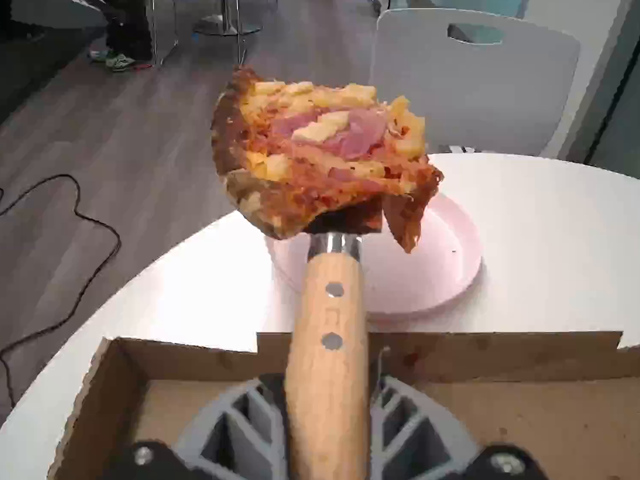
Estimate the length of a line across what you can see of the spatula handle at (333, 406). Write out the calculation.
True span ≈ 1.9 cm
Endpoints: (287, 408), (368, 406)
Span in the image = √((368 − 287)² + (408 − 406)²) = 81 px
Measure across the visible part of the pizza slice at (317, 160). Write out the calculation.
True span ≈ 12.3 cm
Endpoints: (212, 145), (441, 179)
Span in the image = √((441 − 212)² + (179 − 145)²) = 232 px
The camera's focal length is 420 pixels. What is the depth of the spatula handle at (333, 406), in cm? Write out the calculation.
Depth = focal length × true span / span in the image = 420 × 1.9 / 81 = 9.9 cm
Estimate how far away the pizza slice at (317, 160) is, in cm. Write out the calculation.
Depth = focal length × true span / span in the image = 420 × 12.3 / 232 = 22.3 cm
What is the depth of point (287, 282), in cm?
33.0
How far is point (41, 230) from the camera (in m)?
1.45
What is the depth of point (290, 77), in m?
2.59
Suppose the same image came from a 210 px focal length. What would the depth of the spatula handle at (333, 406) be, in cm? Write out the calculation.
Depth = focal length × true span / span in the image = 210 × 1.9 / 81 = 4.9 cm
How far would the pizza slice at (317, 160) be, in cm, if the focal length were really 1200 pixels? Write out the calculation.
Depth = focal length × true span / span in the image = 1200 × 12.3 / 232 = 63.6 cm
